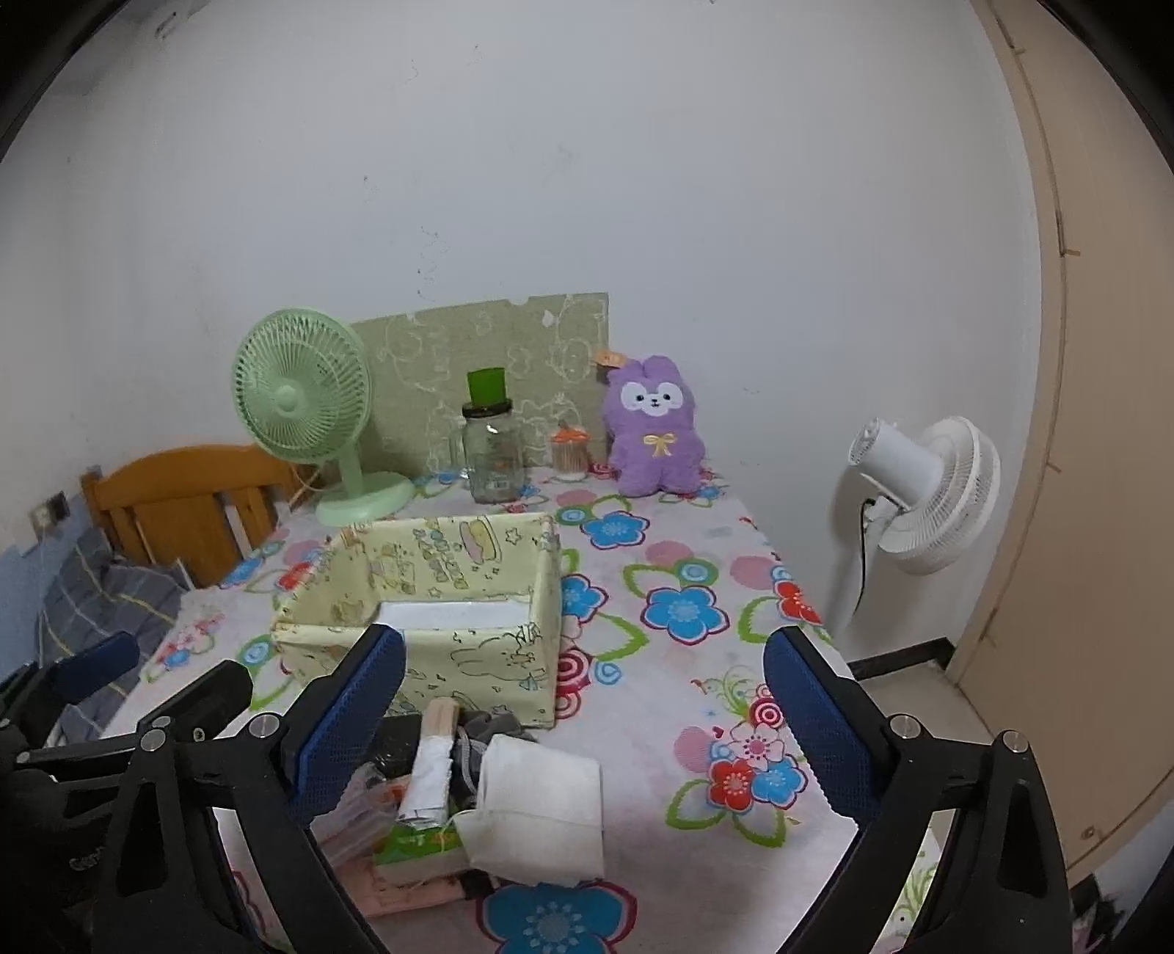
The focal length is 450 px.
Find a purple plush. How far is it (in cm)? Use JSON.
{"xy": [658, 452], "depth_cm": 61.0}
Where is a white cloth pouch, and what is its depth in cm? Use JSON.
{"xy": [536, 823], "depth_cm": 19.2}
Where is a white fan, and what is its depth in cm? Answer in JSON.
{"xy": [939, 485], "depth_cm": 56.0}
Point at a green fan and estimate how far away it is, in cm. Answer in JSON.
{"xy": [299, 369], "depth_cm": 46.1}
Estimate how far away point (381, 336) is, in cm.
66.6
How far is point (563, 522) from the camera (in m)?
0.57
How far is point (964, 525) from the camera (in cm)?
49.3
